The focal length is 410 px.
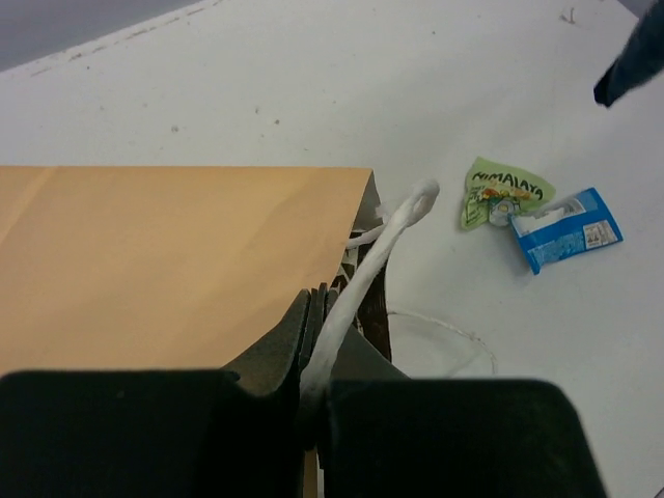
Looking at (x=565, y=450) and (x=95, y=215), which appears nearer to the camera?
(x=565, y=450)

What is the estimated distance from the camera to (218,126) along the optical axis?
0.436 meters

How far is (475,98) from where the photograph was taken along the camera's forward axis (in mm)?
483

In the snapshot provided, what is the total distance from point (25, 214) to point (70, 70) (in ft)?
0.945

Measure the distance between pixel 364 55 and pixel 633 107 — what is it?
34.3 cm

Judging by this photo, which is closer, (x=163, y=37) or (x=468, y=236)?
(x=468, y=236)

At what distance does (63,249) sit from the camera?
0.227 m

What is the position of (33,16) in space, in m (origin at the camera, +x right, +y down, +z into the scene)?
(-0.341, -0.264, 0.449)

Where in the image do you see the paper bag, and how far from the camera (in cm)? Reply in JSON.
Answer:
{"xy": [157, 260], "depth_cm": 21.4}

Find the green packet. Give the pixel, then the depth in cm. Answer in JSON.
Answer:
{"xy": [503, 191], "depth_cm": 41.4}

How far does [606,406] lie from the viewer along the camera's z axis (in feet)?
1.193

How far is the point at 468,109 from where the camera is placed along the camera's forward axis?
1.560 ft

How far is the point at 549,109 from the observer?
48.7cm

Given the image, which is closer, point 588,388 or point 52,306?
point 52,306

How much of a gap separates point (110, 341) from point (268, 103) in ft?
1.093

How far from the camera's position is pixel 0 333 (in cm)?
20.7

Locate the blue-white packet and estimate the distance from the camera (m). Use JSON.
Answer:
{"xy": [565, 231], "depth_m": 0.401}

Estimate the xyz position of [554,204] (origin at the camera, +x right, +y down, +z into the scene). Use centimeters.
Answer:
(23.4, -5.1, 43.5)

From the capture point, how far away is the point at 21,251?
0.231 meters

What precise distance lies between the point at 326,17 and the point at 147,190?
1.266ft
